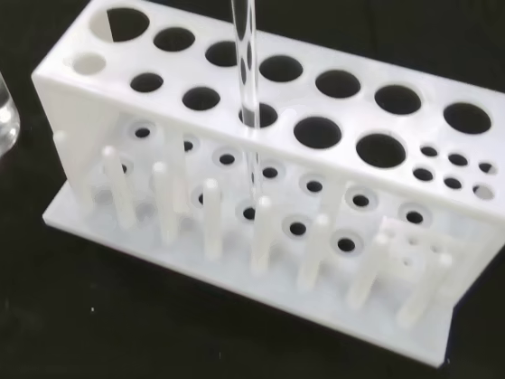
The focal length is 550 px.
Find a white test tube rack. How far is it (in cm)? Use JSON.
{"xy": [68, 112], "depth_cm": 28.3}
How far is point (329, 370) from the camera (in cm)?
27.7
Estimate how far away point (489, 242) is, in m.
0.236
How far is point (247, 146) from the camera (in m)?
0.247
